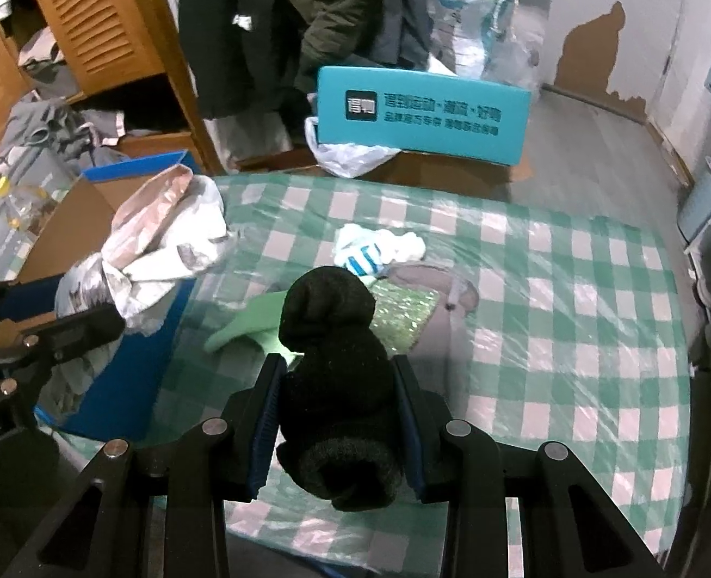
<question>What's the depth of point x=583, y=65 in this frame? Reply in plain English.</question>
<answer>Somewhere near 39.6 in.</answer>
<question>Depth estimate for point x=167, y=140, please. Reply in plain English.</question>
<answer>31.7 in.</answer>
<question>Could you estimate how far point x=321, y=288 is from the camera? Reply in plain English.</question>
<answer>4.9 in, roughly.</answer>
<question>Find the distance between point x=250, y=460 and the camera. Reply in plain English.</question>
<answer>2.7 in from the camera.</answer>
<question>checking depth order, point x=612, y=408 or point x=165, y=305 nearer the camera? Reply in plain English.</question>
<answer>Point x=165, y=305 is the nearer one.</answer>
